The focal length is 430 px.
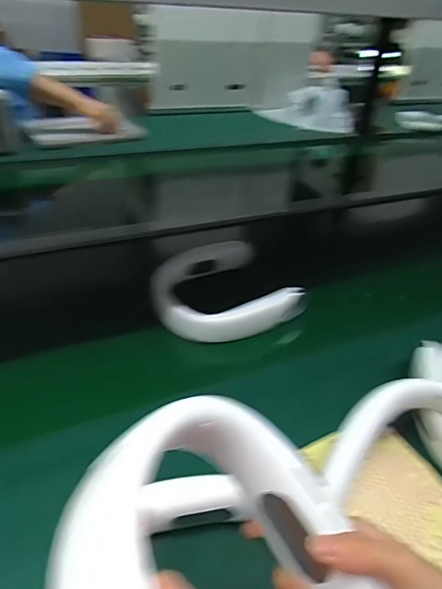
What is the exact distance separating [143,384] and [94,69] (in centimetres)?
145.5

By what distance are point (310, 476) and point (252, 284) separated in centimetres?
173.6

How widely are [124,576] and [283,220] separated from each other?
1752mm

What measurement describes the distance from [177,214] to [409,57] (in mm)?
1330

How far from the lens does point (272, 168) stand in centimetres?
179.9

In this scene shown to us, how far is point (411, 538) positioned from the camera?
404 millimetres

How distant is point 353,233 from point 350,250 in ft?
0.228

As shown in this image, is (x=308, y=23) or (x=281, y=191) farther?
(x=281, y=191)

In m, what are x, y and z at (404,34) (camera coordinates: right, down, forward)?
(0.868, -1.233, 2.027)

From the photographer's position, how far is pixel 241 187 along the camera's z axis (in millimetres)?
1847

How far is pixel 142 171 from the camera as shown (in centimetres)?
182.2

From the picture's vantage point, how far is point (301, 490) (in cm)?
26.7

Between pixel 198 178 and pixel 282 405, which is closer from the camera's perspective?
pixel 282 405

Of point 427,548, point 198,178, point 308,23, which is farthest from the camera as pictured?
point 198,178

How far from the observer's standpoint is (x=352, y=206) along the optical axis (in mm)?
1692

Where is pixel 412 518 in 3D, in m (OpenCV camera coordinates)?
(0.187, 0.220, 0.418)

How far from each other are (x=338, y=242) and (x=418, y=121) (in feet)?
1.848

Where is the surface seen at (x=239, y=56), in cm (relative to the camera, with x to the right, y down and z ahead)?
(7.2, -91.0, 163.3)

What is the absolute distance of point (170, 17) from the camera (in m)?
1.593

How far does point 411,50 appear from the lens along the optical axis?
1.984 metres

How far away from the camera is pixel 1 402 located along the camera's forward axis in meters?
0.508

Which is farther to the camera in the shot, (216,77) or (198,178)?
(198,178)

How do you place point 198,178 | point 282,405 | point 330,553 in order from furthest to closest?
point 198,178 → point 282,405 → point 330,553
